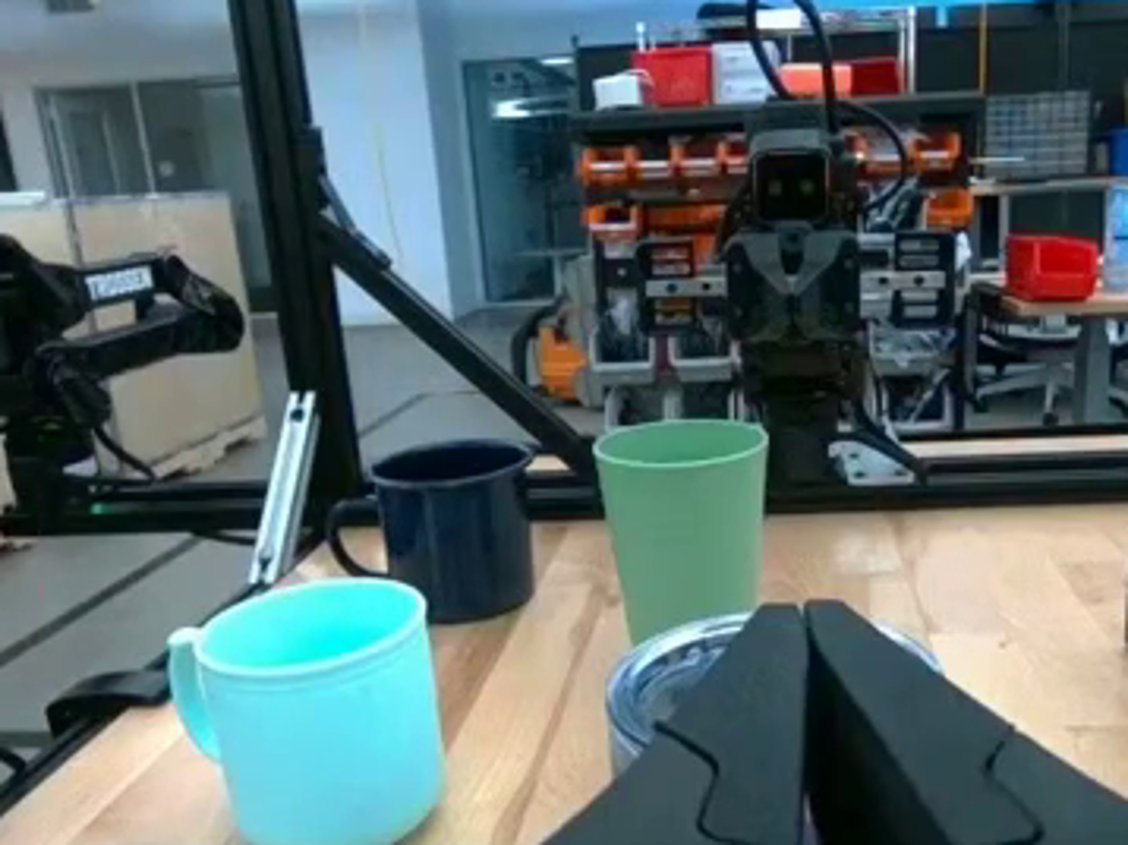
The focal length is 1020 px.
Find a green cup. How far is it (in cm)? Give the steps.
Location: (688, 584)
Edges: (614, 538), (759, 510)
Size in pixels = √((759 − 614)² + (538 − 510)²) = 148 px
Real size ≈ 7.1 cm
Depth = focal length × real size ÷ size in pixels = 1020 × 7.1 ÷ 148 = 48.9 cm
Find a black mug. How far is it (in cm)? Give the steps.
Location: (474, 524)
Edges: (385, 532), (530, 532)
Size in pixels = 530 − 385 = 145 px
Real size ≈ 8.4 cm
Depth = focal length × real size ÷ size in pixels = 1020 × 8.4 ÷ 145 = 59.1 cm
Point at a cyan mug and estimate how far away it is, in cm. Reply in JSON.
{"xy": [304, 670], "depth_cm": 35.5}
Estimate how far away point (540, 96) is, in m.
4.95
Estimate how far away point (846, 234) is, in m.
0.58
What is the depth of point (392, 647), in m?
0.37
